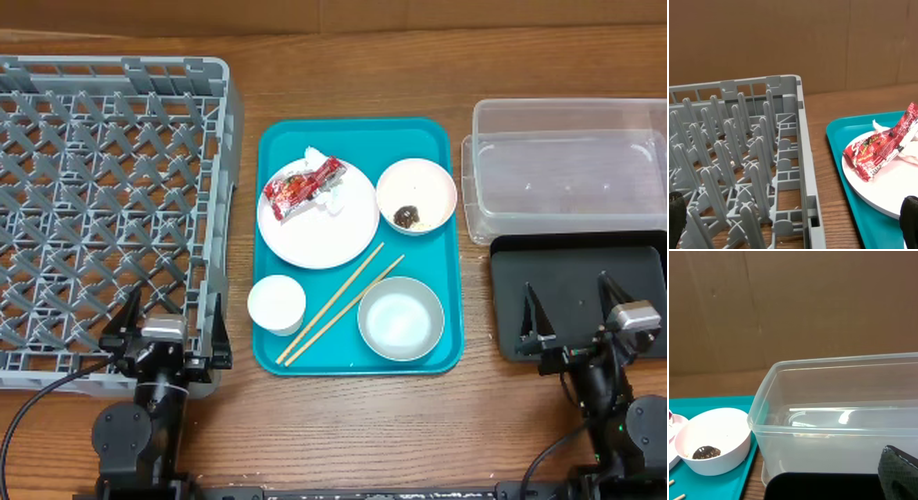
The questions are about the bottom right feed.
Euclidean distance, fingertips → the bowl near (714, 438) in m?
Around 0.304 metres
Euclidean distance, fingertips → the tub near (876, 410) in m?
Around 0.357 metres
